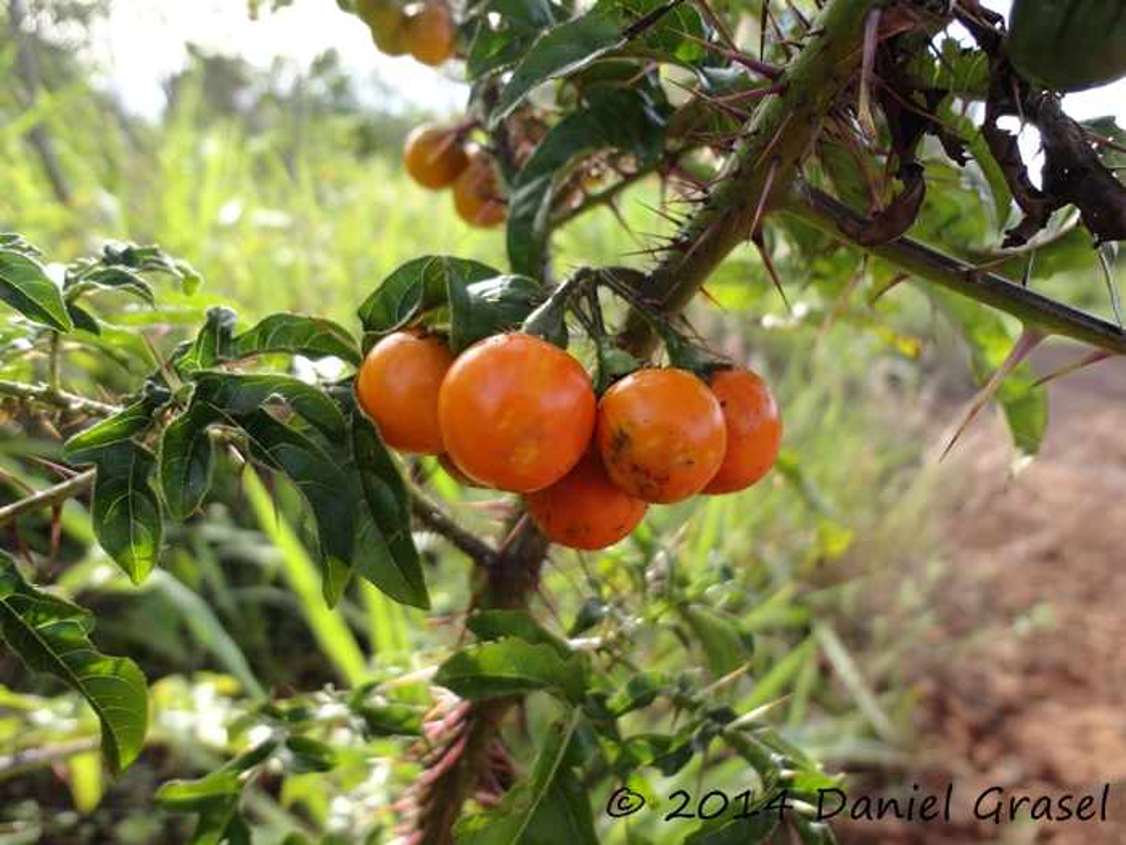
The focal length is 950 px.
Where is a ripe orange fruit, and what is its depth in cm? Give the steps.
Position in the image: (515, 412)
Opposite edges: (460, 354), (570, 469)
Span in the image = sqrt((570 - 460)^2 + (469 - 354)^2) = 159 px
Physical span: about 1.8 cm
Depth = focal length * physical span / span in the image = 950 * 1.8 / 159 = 10.8 cm
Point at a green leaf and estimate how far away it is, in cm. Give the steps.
Position in the image: (385, 520)
Opposite edges: (357, 409), (402, 602)
Span in the image = sqrt((402 - 357)^2 + (602 - 409)^2) = 198 px
Physical span: about 2.5 cm
Depth = focal length * physical span / span in the image = 950 * 2.5 / 198 = 12.0 cm
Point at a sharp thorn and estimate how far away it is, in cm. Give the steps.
Position in the image: (999, 377)
Opposite edges: (938, 459), (1038, 329)
Span in the image = sqrt((1038 - 938)^2 + (459 - 329)^2) = 164 px
Physical span: about 2.2 cm
Depth = focal length * physical span / span in the image = 950 * 2.2 / 164 = 12.7 cm
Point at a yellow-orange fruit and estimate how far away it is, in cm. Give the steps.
Position in the image: (660, 435)
Opposite edges: (641, 370), (681, 501)
Span in the image = sqrt((681 - 641)^2 + (501 - 370)^2) = 137 px
Physical span: about 1.6 cm
Depth = focal length * physical span / span in the image = 950 * 1.6 / 137 = 11.1 cm
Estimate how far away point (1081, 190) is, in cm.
11.0
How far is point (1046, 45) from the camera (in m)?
0.100
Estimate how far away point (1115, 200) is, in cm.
11.0
